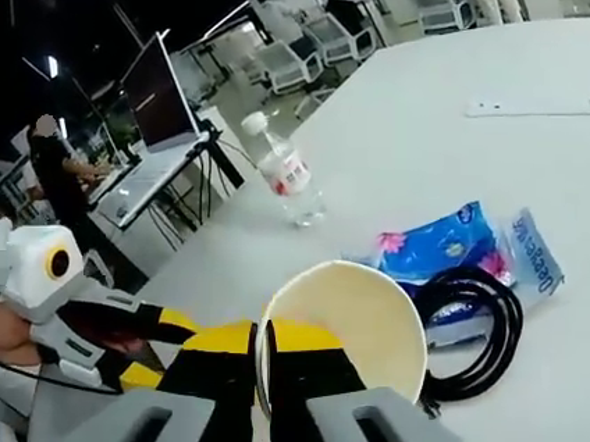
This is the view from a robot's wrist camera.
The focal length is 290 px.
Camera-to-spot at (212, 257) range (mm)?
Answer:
487 mm
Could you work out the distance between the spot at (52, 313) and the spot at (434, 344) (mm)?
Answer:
302 mm
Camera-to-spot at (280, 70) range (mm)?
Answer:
2956 mm
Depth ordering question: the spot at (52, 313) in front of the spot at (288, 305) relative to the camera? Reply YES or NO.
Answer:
NO
